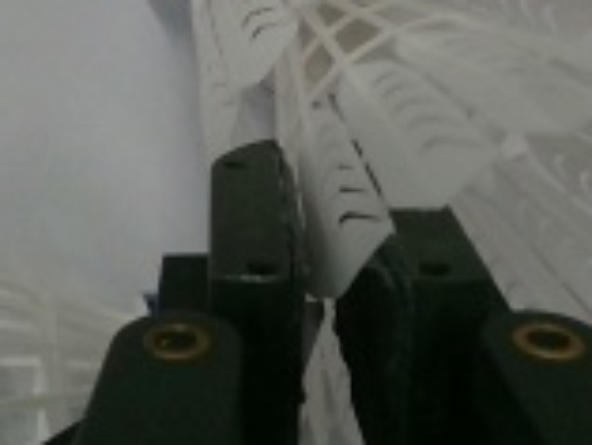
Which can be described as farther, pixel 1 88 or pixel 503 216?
pixel 1 88

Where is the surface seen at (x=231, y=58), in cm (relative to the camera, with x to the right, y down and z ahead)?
(-0.9, -2.4, 11.8)

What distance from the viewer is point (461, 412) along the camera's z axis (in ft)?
0.258

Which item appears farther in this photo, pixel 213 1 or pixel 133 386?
pixel 213 1

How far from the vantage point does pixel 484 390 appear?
7.2 cm

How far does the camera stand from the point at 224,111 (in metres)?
0.119

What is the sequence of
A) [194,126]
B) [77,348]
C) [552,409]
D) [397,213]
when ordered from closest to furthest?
[552,409] < [397,213] < [77,348] < [194,126]

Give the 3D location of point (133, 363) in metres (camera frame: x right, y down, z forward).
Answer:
(-0.014, 0.012, 0.068)

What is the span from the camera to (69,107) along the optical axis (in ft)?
0.491

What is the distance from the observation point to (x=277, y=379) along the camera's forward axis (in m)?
0.078

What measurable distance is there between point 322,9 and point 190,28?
1.82 inches

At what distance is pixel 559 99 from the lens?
0.350ft

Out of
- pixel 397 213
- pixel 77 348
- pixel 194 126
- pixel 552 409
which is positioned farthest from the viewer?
pixel 194 126

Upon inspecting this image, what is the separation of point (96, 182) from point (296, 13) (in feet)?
0.164

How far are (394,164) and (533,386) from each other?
3.4 centimetres

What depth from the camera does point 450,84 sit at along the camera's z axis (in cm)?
10.2

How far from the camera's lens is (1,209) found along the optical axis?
0.141 meters

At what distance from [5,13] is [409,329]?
11.8cm

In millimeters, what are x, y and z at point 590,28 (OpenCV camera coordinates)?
(56, -37, 158)

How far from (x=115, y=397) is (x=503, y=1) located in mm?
105

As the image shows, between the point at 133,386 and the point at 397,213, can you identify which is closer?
the point at 133,386

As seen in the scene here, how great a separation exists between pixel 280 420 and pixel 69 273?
67 millimetres

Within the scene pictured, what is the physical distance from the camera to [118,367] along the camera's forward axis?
6.8cm
